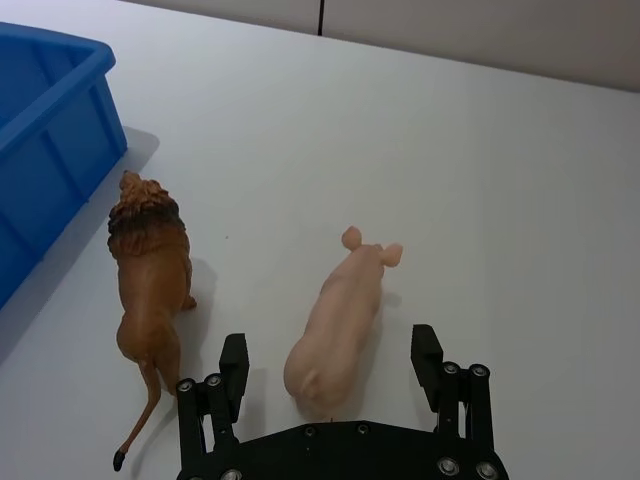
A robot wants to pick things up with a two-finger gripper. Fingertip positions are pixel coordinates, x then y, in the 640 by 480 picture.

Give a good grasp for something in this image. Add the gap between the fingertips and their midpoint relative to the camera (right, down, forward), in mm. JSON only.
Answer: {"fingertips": [[297, 304], [389, 342]], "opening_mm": 50, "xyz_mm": [12, 42, 200]}

